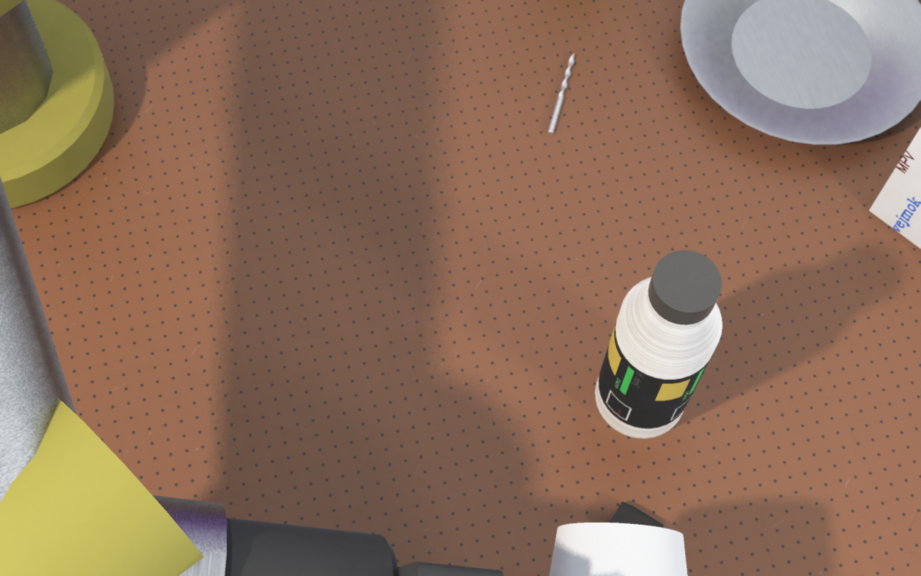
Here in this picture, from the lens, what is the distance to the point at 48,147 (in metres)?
0.72

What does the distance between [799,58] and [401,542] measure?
0.37m

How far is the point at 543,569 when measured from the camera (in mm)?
666

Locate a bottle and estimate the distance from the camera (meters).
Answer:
[660, 345], 0.603 meters

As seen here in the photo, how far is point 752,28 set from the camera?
806mm

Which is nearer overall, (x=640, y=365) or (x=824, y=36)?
(x=640, y=365)

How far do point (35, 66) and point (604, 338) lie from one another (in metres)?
0.33

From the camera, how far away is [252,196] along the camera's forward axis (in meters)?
0.75

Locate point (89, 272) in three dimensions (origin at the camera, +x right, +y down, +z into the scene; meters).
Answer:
(-0.200, -0.008, 0.728)

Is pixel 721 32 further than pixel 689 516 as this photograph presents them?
Yes

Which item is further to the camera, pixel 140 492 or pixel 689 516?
pixel 689 516

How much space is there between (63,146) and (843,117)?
43.5 centimetres

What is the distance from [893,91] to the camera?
779 millimetres

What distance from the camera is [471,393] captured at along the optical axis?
70.4cm

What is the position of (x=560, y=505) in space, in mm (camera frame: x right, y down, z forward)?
(50, 109, 680)

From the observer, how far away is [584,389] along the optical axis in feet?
2.32

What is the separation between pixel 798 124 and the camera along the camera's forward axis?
767mm

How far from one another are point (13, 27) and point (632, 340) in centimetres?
34.4
